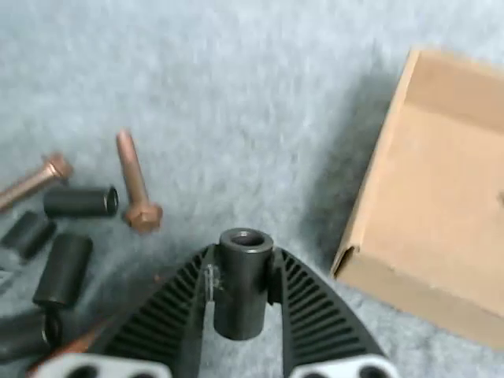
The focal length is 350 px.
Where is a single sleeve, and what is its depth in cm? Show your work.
Location: (240, 295)
Edges: (232, 339), (248, 229)
Apparent span = sqrt((248 - 232)^2 + (339 - 229)^2) = 111 px
Real span ≈ 3.9 cm
Distance from the camera = focal length * real span / apparent span = 350 * 3.9 / 111 = 12.3 cm
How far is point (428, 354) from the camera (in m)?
0.165
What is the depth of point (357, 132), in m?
0.241
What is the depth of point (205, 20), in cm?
30.2
